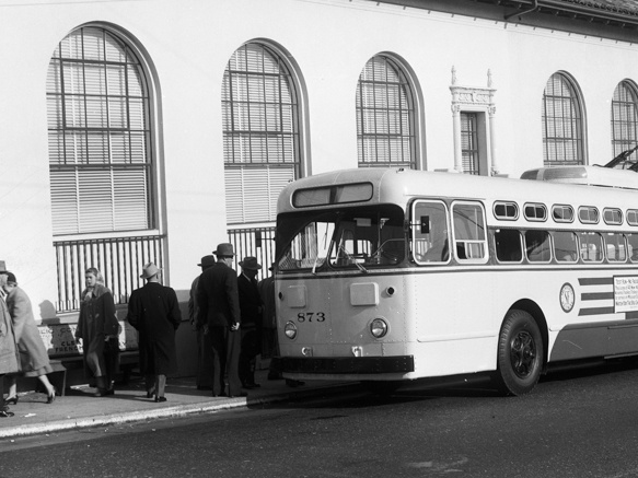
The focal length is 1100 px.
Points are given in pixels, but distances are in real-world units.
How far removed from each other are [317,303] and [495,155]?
1146 cm

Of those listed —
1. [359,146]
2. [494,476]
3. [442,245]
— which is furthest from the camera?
[359,146]

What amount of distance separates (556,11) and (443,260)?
44.6 ft

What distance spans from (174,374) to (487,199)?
610cm

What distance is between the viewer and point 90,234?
17.5 m

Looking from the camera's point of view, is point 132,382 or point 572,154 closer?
point 132,382

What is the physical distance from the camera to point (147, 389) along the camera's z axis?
15080mm

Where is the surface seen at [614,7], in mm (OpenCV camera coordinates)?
(7362, -5791, 26975)

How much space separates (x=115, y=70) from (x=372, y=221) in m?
6.39

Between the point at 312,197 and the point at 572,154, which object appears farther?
the point at 572,154

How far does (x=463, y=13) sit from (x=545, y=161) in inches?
174

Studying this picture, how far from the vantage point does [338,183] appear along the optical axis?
13.9 metres

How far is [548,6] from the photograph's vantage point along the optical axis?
972 inches

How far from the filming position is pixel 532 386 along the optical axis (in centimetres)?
1448

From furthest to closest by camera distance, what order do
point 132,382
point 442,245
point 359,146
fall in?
point 359,146 > point 132,382 > point 442,245

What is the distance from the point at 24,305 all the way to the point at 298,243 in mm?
3526

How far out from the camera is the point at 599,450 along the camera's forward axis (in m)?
9.59

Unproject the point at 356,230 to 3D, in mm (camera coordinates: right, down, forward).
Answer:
(460, -108, 13634)

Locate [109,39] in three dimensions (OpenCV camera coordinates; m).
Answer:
(-3.32, -3.17, 17.81)

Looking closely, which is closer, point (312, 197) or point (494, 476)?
point (494, 476)

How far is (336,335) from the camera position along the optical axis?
13.5m

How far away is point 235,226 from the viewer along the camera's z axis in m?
19.6

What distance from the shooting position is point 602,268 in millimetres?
16161
